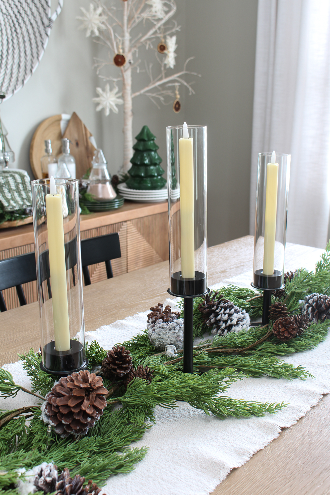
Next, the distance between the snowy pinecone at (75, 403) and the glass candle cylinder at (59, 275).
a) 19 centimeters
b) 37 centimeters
a
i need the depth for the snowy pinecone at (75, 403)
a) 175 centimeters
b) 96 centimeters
b
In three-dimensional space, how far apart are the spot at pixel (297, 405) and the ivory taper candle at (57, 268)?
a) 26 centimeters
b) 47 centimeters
b
